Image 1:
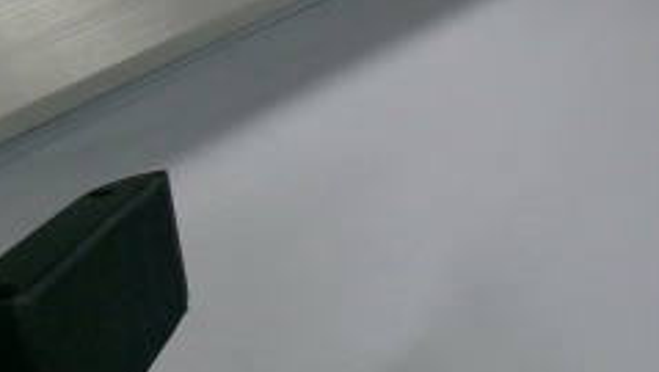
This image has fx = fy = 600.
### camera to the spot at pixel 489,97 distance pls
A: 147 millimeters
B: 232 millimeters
B: 232 millimeters

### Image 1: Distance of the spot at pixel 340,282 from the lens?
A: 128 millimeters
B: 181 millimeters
B: 181 millimeters

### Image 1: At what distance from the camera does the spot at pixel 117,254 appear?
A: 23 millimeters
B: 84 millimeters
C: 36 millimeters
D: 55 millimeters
B: 84 millimeters

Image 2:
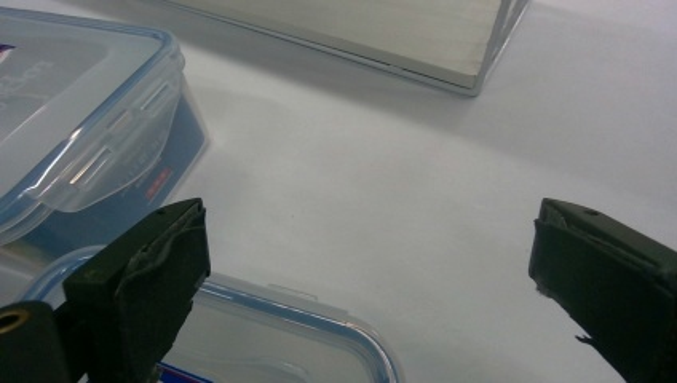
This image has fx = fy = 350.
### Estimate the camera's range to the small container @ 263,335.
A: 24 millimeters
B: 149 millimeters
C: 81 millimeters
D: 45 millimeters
B: 149 millimeters

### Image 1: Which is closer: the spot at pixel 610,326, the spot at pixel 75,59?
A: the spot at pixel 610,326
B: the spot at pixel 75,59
A: the spot at pixel 610,326

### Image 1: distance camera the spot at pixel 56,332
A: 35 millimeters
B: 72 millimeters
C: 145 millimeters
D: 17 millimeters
B: 72 millimeters

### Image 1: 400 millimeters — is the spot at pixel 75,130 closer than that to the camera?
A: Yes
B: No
A: Yes

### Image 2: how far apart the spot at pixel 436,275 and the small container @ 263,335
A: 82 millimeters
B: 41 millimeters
A: 82 millimeters

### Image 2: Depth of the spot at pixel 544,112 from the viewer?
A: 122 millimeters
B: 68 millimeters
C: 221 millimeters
C: 221 millimeters

